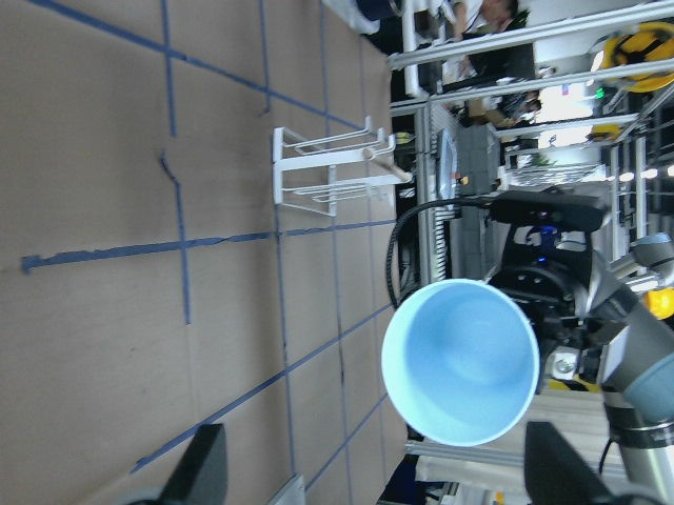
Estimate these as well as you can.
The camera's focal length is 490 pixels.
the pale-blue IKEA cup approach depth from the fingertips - 0.144 m.
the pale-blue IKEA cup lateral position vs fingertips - Right: 0.063 m.
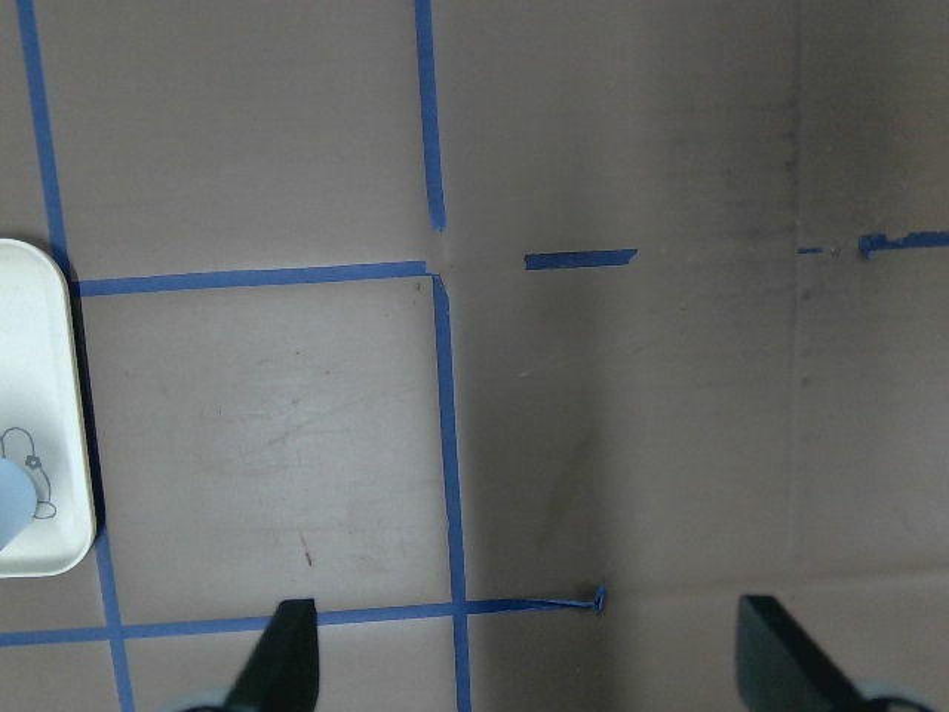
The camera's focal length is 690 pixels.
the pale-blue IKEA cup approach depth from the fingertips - 0.277 m.
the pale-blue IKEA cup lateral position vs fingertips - Left: 0.310 m.
